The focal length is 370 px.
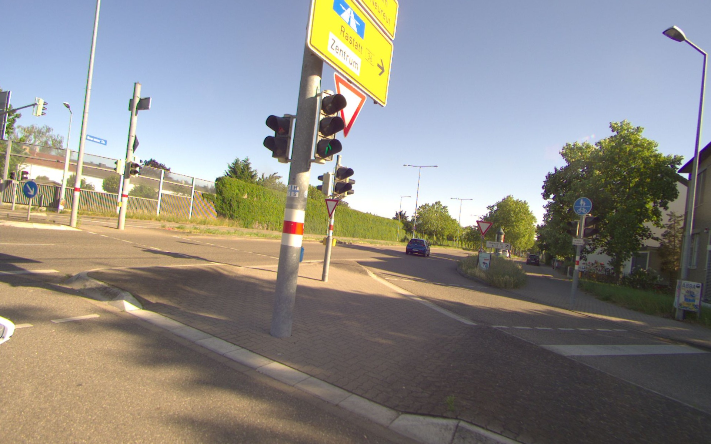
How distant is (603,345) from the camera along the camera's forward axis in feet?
23.6

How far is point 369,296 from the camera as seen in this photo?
340 inches

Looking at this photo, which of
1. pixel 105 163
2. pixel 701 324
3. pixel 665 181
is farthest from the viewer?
pixel 105 163

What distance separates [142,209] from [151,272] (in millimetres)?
33760

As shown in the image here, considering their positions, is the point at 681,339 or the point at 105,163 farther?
the point at 105,163

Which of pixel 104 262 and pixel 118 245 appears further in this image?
pixel 118 245

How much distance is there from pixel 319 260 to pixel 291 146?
10916 mm

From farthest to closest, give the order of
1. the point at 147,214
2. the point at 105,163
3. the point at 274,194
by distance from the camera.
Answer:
the point at 274,194
the point at 147,214
the point at 105,163

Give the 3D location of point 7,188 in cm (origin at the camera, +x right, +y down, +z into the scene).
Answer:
(-2851, -341, 2977)

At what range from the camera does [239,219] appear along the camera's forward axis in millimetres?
45328

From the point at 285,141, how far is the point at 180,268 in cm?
491

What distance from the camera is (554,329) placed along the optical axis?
8.25m

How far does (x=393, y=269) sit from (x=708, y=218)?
18.8 meters

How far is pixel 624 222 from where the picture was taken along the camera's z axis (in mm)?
22717

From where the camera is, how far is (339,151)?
456 cm

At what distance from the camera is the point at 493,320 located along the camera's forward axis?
8.15m

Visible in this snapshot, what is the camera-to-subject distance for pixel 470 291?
1259 cm

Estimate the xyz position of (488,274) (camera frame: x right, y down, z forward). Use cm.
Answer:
(564, 177, 1563)

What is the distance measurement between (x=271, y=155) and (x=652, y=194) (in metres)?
27.0

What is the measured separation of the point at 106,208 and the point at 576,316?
3730 cm

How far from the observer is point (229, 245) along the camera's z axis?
54.6 ft

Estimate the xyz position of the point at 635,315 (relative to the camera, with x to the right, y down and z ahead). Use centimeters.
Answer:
(886, 257, 1164)
